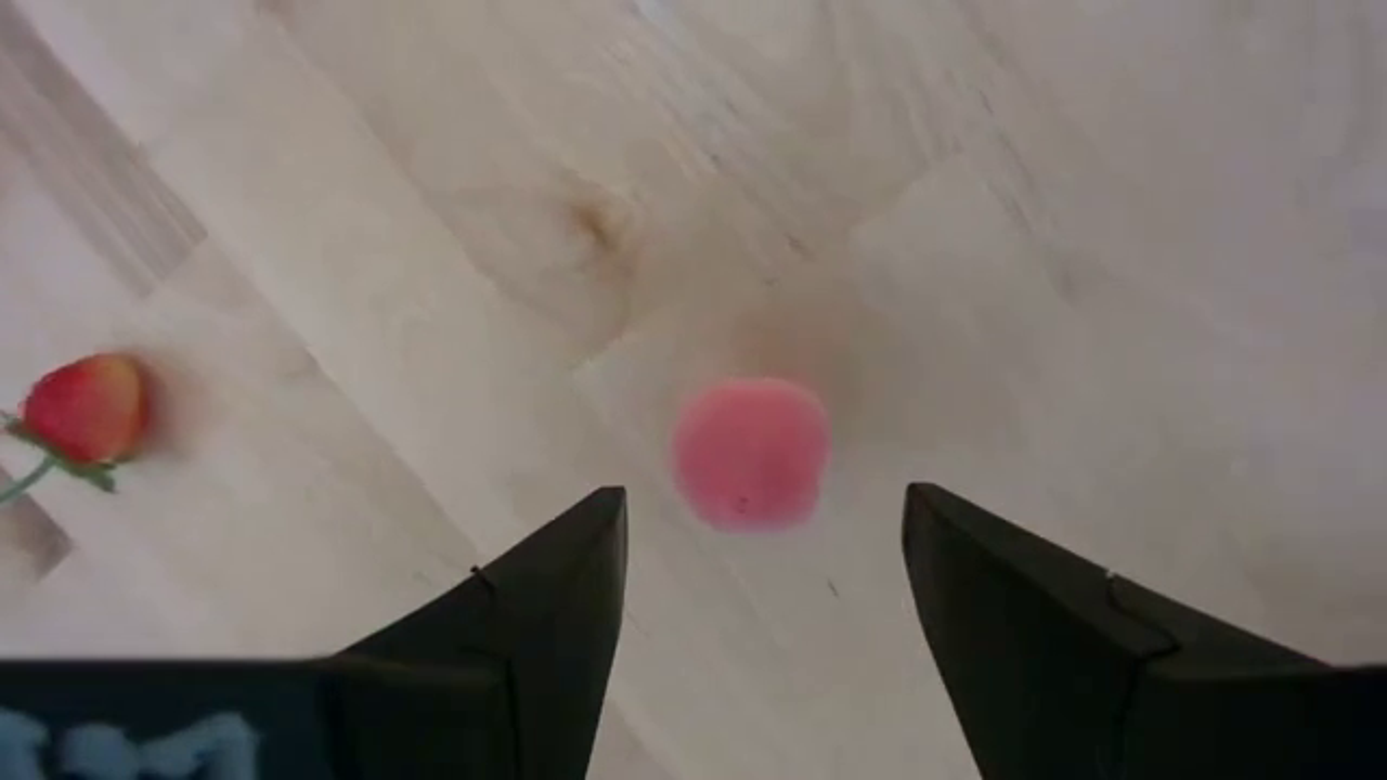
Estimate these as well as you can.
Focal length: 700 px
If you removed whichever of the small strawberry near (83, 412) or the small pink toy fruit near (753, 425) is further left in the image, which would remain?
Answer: the small pink toy fruit
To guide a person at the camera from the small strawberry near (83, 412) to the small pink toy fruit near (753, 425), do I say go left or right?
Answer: right
